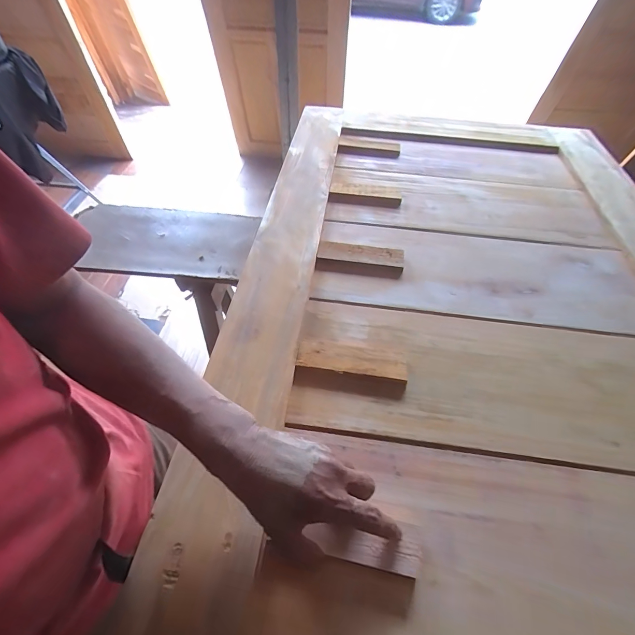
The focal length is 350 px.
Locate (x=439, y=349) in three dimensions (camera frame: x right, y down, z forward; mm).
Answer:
(177, 46, 500)

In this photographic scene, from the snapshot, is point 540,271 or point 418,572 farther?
point 540,271

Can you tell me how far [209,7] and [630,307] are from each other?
220.3 cm

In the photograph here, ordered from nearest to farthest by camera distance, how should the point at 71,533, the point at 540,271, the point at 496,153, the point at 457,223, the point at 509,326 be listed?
1. the point at 71,533
2. the point at 509,326
3. the point at 540,271
4. the point at 457,223
5. the point at 496,153

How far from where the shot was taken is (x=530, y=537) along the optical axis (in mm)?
359

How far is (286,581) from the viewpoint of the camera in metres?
0.33

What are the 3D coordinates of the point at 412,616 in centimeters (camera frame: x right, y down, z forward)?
(8.7, 27.5, 31.7)

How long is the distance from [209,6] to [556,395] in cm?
224.2

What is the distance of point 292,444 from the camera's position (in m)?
0.32

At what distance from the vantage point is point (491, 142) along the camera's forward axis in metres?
0.91

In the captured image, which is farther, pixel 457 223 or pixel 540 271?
pixel 457 223

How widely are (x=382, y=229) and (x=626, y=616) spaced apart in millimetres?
596

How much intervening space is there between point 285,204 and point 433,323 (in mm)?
376

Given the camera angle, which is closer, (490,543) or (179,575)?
(179,575)

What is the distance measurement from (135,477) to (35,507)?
177 millimetres

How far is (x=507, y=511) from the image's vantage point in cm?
37.2

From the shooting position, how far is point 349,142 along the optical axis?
2.897 ft

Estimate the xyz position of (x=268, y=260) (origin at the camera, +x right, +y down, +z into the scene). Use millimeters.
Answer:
(-85, -97, 591)

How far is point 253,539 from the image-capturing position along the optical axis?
13.46 inches

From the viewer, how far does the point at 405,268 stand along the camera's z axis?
0.60m

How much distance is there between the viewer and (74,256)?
0.29m

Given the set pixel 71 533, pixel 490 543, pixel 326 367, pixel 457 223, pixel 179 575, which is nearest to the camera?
pixel 71 533

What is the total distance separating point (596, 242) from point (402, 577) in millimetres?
681
